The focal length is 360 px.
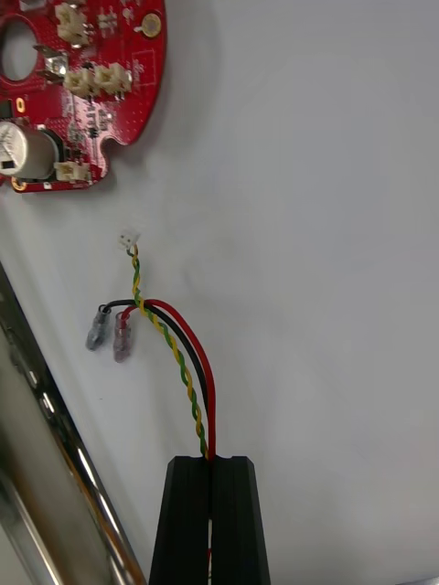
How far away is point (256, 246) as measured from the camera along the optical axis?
131 millimetres

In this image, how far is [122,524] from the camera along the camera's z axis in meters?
0.16

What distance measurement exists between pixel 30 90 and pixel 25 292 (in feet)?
0.24

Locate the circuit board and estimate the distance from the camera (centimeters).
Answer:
(87, 90), 11.1 centimeters

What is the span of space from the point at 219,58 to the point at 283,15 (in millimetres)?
24

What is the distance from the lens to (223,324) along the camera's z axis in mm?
139

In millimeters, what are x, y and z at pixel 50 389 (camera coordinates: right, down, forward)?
(-67, 41, 149)

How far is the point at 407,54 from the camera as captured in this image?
115 mm

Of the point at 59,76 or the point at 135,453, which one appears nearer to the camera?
the point at 59,76

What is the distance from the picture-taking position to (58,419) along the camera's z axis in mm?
149

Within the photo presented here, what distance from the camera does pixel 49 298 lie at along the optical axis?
0.14 meters

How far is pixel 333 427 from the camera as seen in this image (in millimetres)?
144

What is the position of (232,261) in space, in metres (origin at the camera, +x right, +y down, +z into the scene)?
(0.008, -0.011, 0.133)

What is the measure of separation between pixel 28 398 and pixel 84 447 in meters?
0.03

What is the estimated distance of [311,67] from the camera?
11.8 centimetres

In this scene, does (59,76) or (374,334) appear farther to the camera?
(374,334)

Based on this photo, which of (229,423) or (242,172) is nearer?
(242,172)
